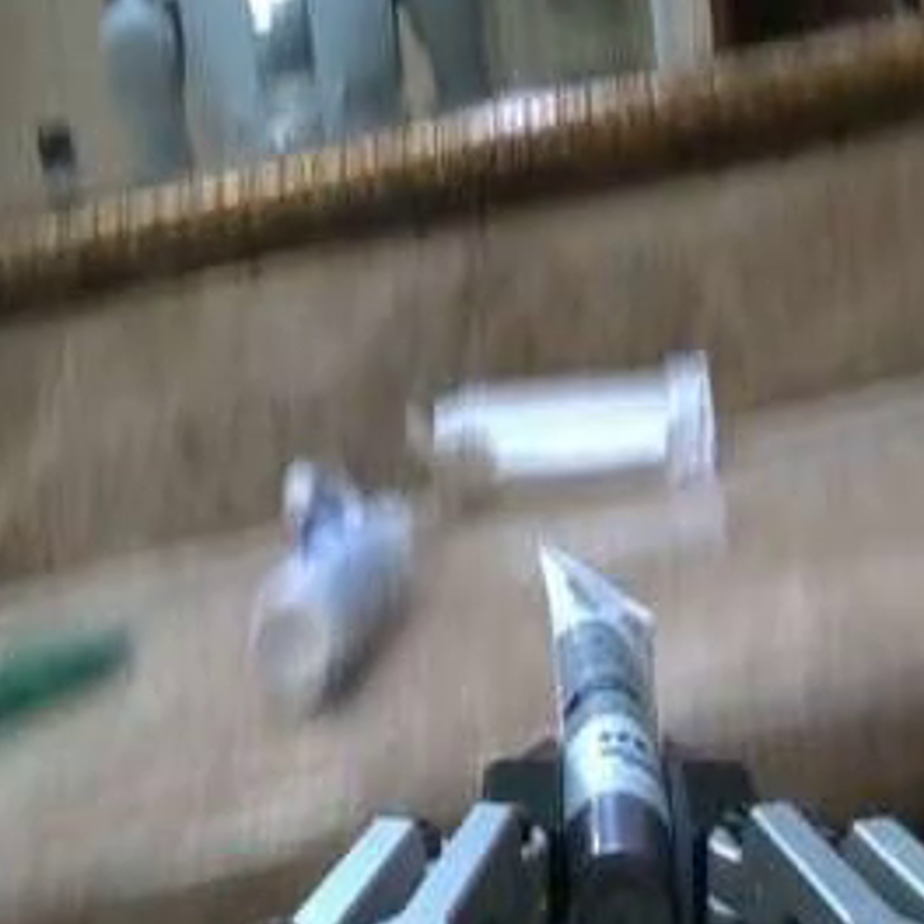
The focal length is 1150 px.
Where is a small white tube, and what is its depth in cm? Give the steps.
Location: (589, 425)
Edge pixels: (429, 457), (713, 416)
Apparent size = √((713 − 429)² + (457 − 416)²) = 287 px
Physical size ≈ 17.6 cm
Distance from the camera = focal length × physical size / apparent size = 1150 × 17.6 / 287 = 70.5 cm
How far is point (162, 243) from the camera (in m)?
0.718
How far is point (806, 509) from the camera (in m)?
0.555
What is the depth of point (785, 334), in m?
0.750
